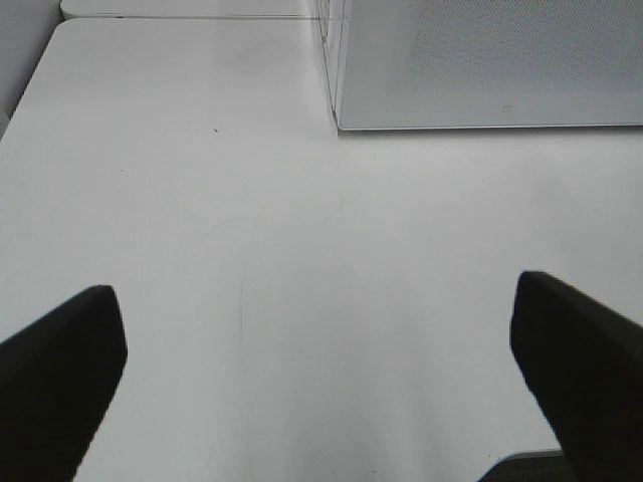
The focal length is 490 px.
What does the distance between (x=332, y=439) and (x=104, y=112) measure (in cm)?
41.7

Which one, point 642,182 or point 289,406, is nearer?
point 289,406

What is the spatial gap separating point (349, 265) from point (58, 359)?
0.35m

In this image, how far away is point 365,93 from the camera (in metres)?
0.49

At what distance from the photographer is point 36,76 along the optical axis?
1.912 ft

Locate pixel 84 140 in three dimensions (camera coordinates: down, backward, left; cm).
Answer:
(-8.2, -51.9, 24.4)

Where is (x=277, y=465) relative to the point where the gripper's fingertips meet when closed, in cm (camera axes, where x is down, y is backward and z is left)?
(13.2, -21.0, 2.8)

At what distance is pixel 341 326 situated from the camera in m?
0.40

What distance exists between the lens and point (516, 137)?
0.55m

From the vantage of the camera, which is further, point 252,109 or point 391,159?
point 252,109

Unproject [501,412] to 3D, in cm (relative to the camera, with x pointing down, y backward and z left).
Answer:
(14.0, -36.1, -13.1)

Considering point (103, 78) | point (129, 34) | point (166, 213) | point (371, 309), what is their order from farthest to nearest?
point (129, 34) → point (103, 78) → point (166, 213) → point (371, 309)

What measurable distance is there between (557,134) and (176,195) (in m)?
0.42

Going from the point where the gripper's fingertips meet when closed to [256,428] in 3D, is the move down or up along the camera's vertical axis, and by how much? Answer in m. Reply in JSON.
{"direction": "down", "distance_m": 0.113}

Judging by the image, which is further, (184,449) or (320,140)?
(320,140)

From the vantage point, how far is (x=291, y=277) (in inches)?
16.70

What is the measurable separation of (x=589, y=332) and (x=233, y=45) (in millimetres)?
624

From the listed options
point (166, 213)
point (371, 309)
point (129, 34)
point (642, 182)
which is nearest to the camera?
point (371, 309)

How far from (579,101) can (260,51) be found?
14.85 inches

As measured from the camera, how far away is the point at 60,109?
0.55 metres

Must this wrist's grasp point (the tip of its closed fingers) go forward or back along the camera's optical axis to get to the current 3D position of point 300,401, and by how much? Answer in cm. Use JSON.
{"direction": "forward", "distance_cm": 23.7}

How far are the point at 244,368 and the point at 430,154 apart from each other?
29.7 cm

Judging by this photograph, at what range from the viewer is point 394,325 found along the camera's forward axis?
0.40 metres

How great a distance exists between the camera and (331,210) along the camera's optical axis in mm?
474

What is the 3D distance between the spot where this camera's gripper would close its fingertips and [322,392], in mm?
260

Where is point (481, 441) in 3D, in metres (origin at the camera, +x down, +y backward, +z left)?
(0.154, -0.347, -0.112)

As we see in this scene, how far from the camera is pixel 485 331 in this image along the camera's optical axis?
1.315 ft
